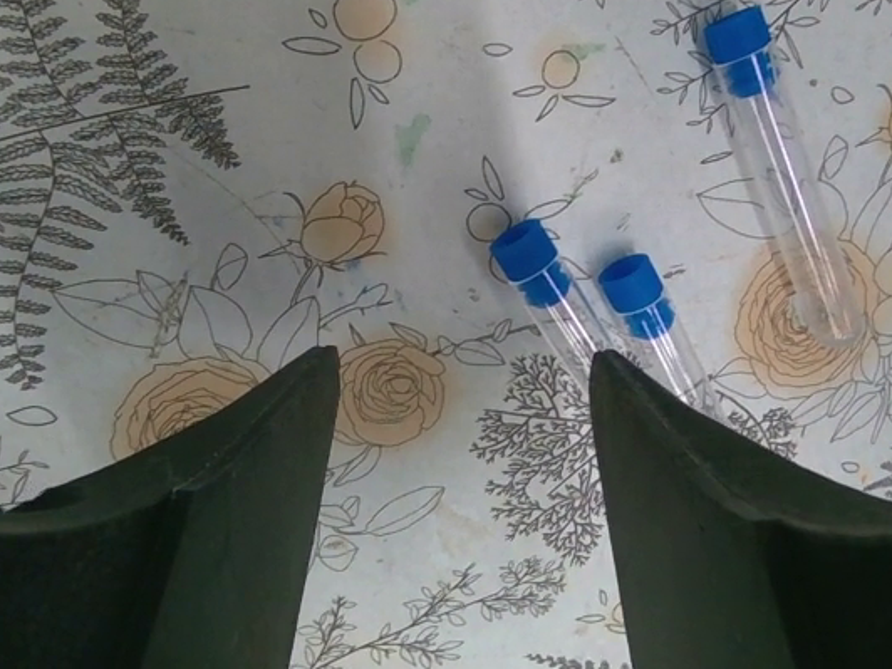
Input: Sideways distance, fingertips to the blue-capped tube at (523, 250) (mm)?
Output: 12 mm right.
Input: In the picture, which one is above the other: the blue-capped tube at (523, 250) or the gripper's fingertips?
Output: The blue-capped tube at (523, 250).
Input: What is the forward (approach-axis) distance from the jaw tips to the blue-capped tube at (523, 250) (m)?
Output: 0.021 m.
